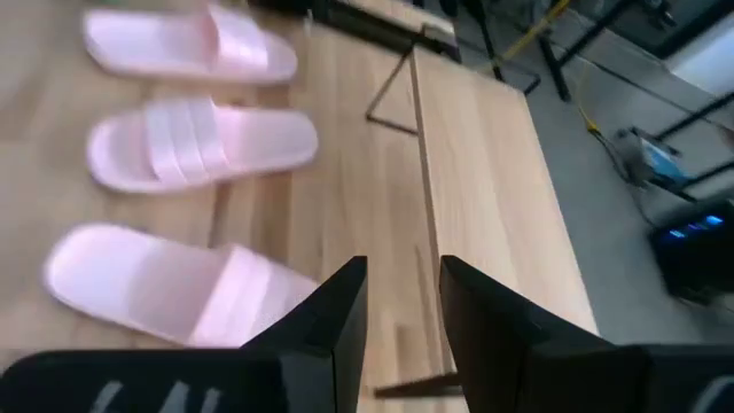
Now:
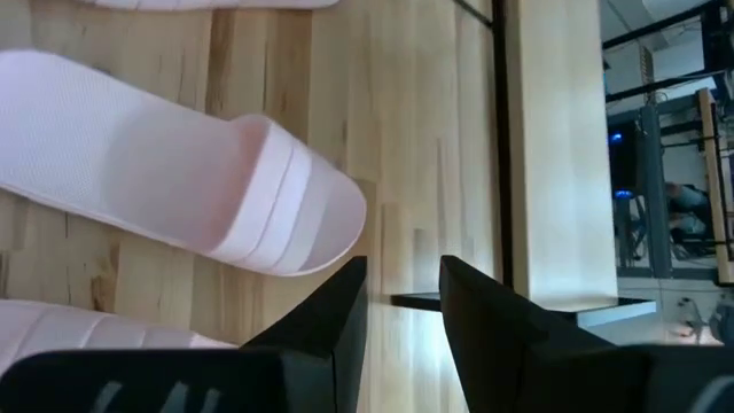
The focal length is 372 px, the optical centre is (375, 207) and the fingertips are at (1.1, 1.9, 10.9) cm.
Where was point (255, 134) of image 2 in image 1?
[225, 255]
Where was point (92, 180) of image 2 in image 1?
[123, 298]
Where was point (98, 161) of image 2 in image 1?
[128, 285]
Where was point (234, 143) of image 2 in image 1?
[215, 263]
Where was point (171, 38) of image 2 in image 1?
[188, 204]
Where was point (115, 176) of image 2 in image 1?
[138, 294]
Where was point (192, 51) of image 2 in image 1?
[200, 210]
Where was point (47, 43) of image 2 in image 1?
[116, 217]
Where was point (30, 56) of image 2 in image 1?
[100, 228]
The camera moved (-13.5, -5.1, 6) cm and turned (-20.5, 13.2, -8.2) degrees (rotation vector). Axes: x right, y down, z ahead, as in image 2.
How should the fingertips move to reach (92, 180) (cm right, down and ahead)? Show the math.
Same point in image 1: (123, 298)
Lens distortion: small
With the camera's turn undone = (123, 298) rotated by (20.5, -13.2, 8.2) degrees = (-29, 116)
Shift in x = -29 − 92 = -121 px
Pixels from centre = -29 − 375 = -404 px
Depth = (focal length × move right − pixels from centre × move ahead) ÷ shift = (372 × (-13.5) − (-404) × 6) ÷ (-121) = (-5022 − (-2424)) ÷ (-121) = -2598 ÷ (-121) = 21.5 cm
Right of the camera ≈ -16.6 cm
Down from the camera ≈ -1.6 cm
From the fingertips = (right, down, depth) − fingertips = (-16.6, -1.6, 21.5) − (1.1, 1.9, 10.9) = (-17.7, -3.5, 10.6) cm
If I closed now, would that point be between the fingertips? no
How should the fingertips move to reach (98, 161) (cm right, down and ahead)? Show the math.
Same point in image 1: (128, 285)
Lens distortion: small
With the camera's turn undone = (128, 285) rotated by (20.5, -13.2, 8.2) degrees = (-24, 101)
Shift in x = -24 − 98 = -122 px
Pixels from centre = -24 − 375 = -399 px
Depth = (focal length × move right − pixels from centre × move ahead) ÷ shift = (372 × (-13.5) − (-399) × 6) ÷ (-122) = (-5022 − (-2394)) ÷ (-122) = -2628 ÷ (-122) = 21.5 cm
Right of the camera ≈ -16.3 cm
Down from the camera ≈ -2.7 cm
From the fingertips = (right, down, depth) − fingertips = (-16.3, -2.7, 21.5) − (1.1, 1.9, 10.9) = (-17.4, -4.6, 10.6) cm
If I closed now, would that point be between the fingertips? no
